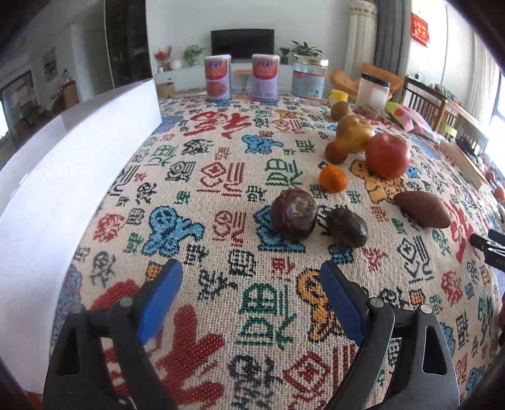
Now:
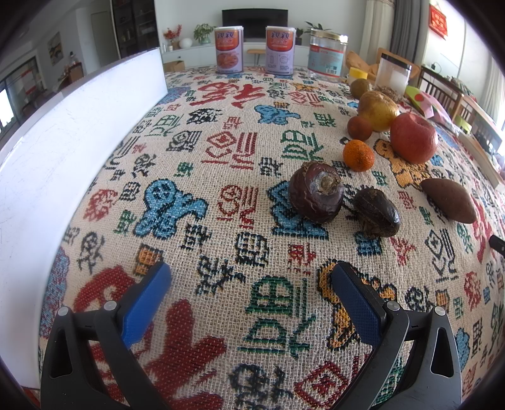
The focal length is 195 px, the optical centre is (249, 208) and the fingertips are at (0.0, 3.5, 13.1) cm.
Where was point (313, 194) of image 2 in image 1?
[290, 216]
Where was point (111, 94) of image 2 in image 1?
[113, 126]
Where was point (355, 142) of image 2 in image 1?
[330, 167]
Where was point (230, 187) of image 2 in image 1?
[222, 213]
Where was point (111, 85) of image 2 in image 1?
[113, 117]
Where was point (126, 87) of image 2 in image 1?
[126, 118]
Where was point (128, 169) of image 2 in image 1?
[132, 196]
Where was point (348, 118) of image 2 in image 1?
[326, 143]
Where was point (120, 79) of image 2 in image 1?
[120, 110]
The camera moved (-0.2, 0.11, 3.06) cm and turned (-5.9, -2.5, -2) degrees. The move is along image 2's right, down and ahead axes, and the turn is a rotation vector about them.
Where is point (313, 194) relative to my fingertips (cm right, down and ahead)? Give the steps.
In image 1: (290, 216)
Lens distortion: too large to triangulate
Depth by eye ≈ 12.1 cm
Right of the camera = (x - centre x) · depth / focal length = (313 - 249) · 12.1 / 195 = 4.0 cm
Down from the camera = (y - centre y) · depth / focal length = (194 - 208) · 12.1 / 195 = -0.9 cm
From the fingertips = (right, down, depth) - fingertips = (4.0, -0.9, 12.1) - (0.0, 3.5, 13.1) = (4.0, -4.4, -1.0) cm
Would closing now pinch that exact spot? no
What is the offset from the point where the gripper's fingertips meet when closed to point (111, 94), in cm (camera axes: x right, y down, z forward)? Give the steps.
In image 1: (113, 126)
Lens distortion: too large to triangulate
Depth by eye ≈ 16.3 cm
Right of the camera ≈ -16.9 cm
Down from the camera ≈ -14.0 cm
From the fingertips = (right, down, depth) - fingertips = (-16.9, -14.0, 16.3) - (0.0, 3.5, 13.1) = (-16.9, -17.5, 3.2) cm
Would closing now pinch that exact spot? no
